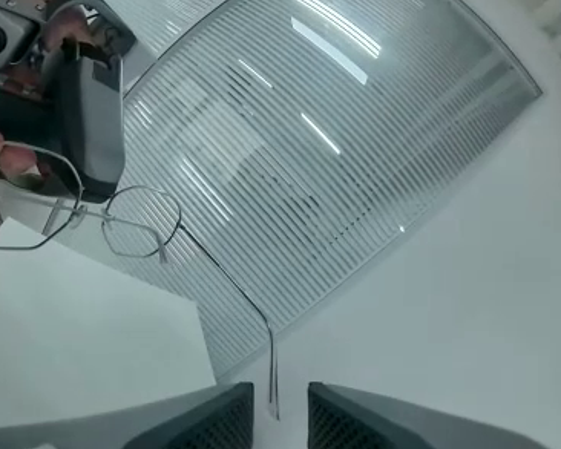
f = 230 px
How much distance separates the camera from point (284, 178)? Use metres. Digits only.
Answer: 0.67
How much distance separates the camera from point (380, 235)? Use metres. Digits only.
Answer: 0.65
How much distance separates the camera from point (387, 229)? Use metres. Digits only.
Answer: 0.65
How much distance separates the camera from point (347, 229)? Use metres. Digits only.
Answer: 0.66
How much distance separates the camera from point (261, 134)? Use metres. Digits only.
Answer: 0.68
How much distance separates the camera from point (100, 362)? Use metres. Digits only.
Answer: 0.31
